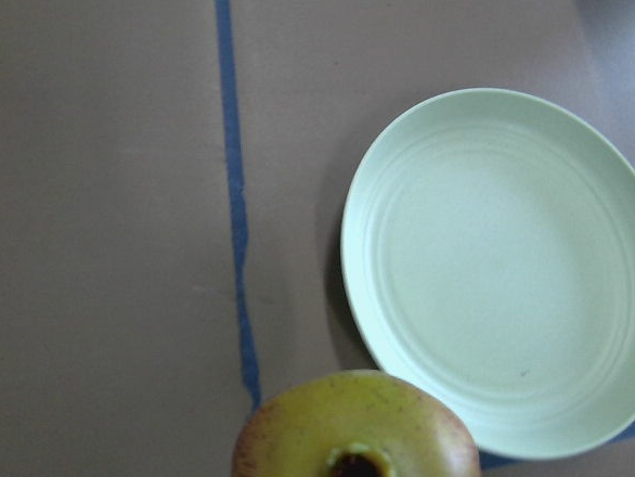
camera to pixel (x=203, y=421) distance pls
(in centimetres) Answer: Approx. 27.5 centimetres
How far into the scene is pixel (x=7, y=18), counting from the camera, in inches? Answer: Approx. 12.3 inches
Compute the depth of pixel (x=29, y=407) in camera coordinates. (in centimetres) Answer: Approx. 25.9 centimetres
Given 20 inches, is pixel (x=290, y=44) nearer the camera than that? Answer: Yes
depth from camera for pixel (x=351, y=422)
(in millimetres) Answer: Approx. 125 millimetres
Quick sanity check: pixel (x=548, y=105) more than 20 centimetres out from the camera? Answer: Yes
